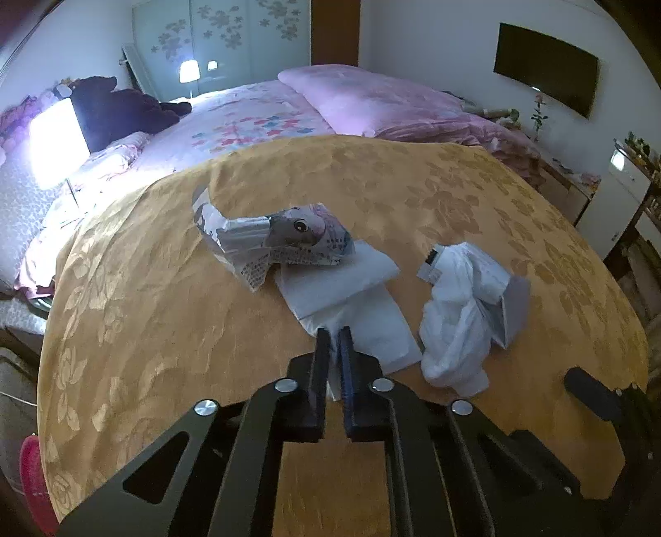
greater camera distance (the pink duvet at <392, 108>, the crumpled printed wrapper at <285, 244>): the pink duvet
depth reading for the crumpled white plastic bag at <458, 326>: 11.0 cm
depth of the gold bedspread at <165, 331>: 12.6 cm
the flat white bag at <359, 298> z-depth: 13.7 cm
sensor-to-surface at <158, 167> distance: 59.7 cm
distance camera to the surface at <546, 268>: 17.3 cm
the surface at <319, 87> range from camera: 79.0 cm
